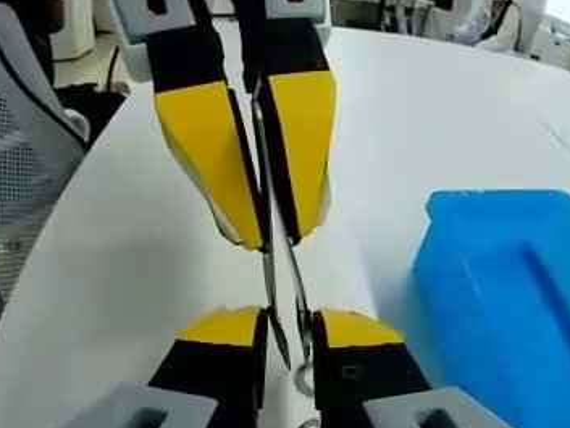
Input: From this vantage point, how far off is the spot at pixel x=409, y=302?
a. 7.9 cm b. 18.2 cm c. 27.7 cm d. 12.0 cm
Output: b. 18.2 cm
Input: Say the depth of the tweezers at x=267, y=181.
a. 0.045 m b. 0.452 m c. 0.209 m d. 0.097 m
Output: d. 0.097 m
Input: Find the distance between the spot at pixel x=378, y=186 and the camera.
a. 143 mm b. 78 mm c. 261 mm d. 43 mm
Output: c. 261 mm
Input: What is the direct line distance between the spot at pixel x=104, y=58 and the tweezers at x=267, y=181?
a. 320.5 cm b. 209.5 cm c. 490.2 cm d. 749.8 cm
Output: a. 320.5 cm
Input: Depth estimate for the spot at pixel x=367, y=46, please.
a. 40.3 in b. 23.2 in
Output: b. 23.2 in
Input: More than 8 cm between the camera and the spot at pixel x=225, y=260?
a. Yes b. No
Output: a. Yes
